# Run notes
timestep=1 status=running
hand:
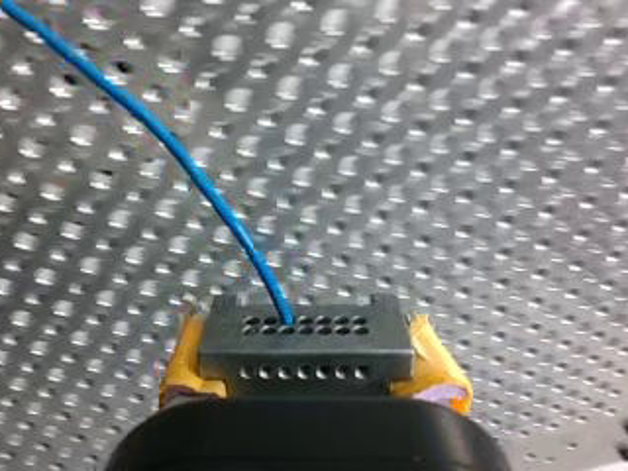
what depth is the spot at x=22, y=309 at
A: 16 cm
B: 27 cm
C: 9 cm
B

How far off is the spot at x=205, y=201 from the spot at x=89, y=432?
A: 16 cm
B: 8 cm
A

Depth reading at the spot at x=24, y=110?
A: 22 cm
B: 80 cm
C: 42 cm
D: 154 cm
A

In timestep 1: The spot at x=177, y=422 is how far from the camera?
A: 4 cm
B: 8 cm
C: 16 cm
B

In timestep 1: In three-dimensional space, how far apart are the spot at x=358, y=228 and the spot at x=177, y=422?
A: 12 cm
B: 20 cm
B

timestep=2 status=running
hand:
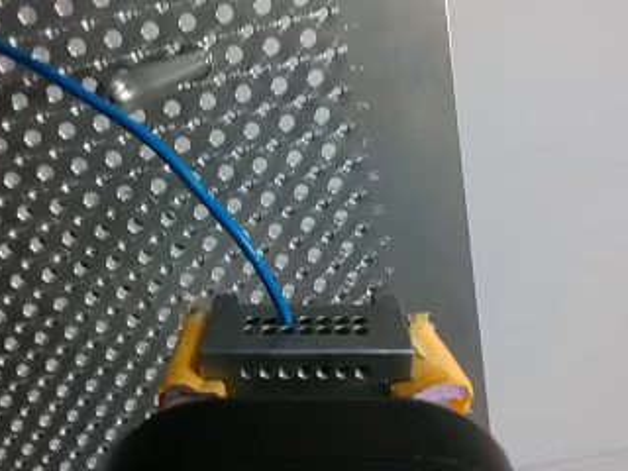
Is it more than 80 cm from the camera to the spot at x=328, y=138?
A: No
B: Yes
A

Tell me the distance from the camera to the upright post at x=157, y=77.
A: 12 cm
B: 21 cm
B

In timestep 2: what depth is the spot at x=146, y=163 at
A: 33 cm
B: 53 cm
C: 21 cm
A

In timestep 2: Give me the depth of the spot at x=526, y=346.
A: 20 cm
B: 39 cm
B

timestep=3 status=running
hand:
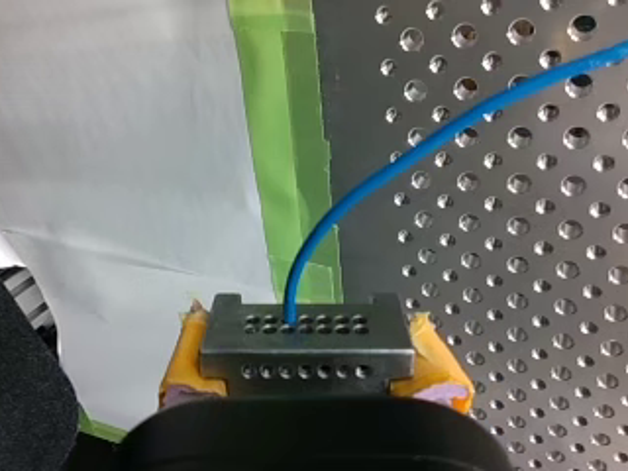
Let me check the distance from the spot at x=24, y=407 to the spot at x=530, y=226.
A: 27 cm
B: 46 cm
B

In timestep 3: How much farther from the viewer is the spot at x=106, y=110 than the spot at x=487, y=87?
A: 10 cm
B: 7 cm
A

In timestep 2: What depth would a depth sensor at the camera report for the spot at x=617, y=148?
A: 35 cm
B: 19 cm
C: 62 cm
A

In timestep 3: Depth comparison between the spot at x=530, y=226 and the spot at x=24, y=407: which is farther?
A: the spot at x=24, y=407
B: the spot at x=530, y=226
A

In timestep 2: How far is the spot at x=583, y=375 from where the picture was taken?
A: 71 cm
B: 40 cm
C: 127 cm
B

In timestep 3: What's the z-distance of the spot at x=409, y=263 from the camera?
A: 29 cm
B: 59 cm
A

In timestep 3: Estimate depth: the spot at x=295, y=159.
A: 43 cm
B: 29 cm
B

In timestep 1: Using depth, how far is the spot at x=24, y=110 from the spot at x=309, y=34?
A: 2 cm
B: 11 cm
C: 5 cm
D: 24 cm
B

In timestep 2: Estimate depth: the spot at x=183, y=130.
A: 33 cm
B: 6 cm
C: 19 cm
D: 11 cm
A

